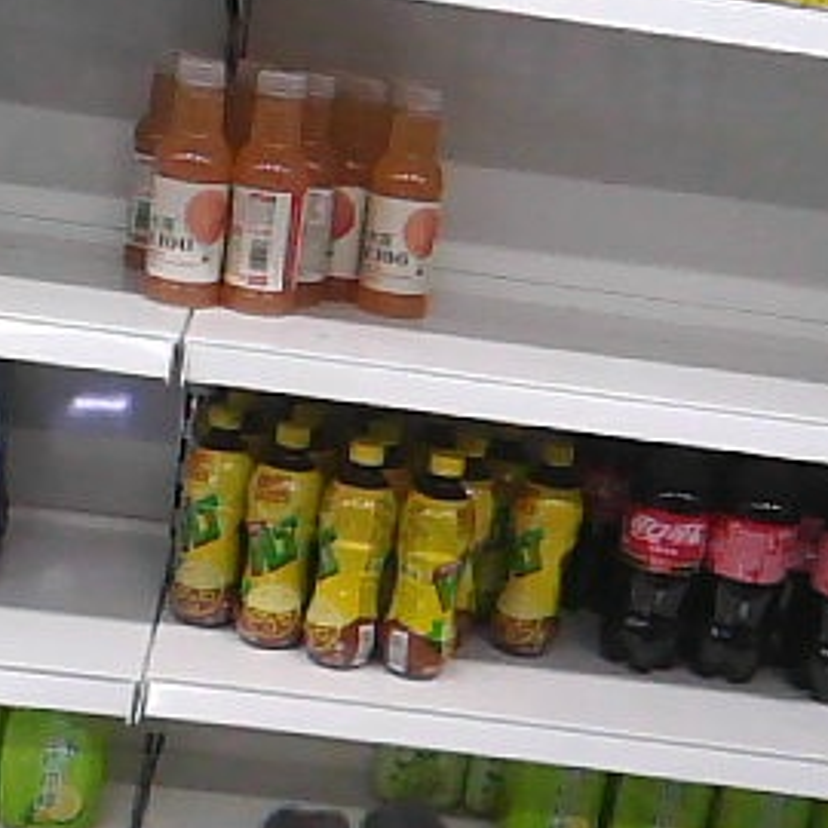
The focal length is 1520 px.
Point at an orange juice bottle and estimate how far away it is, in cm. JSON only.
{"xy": [403, 207], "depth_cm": 132.3}
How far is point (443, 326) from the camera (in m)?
1.34
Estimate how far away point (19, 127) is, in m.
1.45
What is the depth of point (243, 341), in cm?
119.6
